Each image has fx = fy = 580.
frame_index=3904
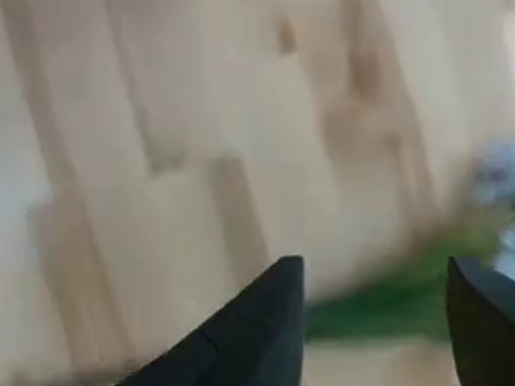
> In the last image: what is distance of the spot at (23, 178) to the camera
Approximately 27.1 cm
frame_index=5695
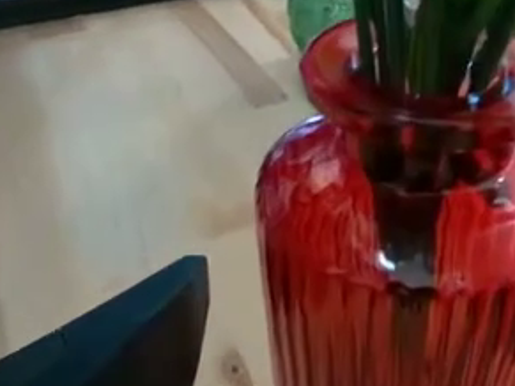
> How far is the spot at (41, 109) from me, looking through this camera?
Approximately 35.3 cm
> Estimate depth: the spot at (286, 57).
Approximately 38.7 cm
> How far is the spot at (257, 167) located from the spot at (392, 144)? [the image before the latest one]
Approximately 7.7 cm
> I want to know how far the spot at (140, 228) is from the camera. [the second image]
Approximately 25.7 cm
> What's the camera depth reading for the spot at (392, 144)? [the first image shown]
Approximately 31.0 cm
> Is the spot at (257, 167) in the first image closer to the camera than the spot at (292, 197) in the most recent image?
No
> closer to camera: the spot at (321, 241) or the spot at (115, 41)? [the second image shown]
The spot at (321, 241)
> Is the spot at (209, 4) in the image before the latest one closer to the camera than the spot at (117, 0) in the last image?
Yes
